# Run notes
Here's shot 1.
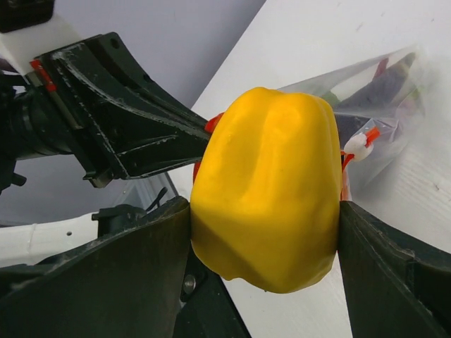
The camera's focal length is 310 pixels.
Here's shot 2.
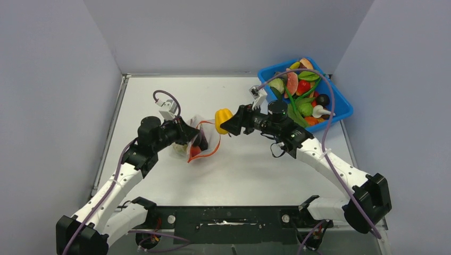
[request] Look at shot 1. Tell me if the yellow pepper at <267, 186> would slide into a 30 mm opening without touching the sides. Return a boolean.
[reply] false
